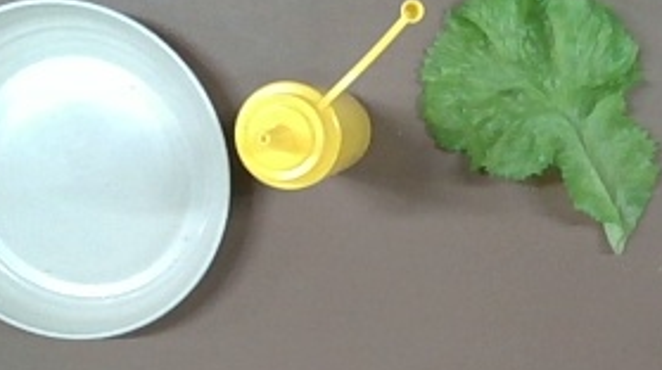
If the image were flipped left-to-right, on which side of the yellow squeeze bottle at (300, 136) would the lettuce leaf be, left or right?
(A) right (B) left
B

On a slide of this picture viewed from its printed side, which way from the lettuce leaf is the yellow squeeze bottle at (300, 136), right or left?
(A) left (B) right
A

